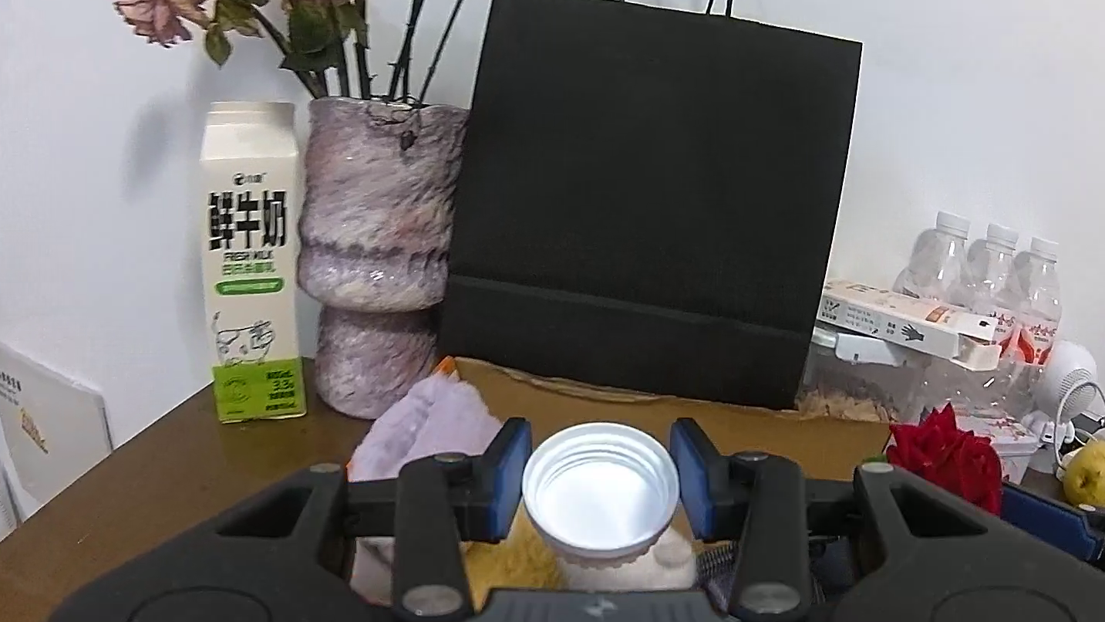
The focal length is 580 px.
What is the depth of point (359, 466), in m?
0.23
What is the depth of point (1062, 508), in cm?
13.2
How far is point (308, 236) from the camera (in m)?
0.37
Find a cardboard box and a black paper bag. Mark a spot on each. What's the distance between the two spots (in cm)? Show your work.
Cardboard box: pixel (928, 327), depth ≈ 35.5 cm
Black paper bag: pixel (654, 167), depth ≈ 36.2 cm
Difference across the image ≈ 22.1 cm
Depth difference = 36.2 − 35.5 = 0.7 cm
Straight-line distance = √(difference across the image² + depth difference²) = √(22.1² + 0.7²) = 22.1 cm
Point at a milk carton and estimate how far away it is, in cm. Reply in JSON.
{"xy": [247, 208], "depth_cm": 33.6}
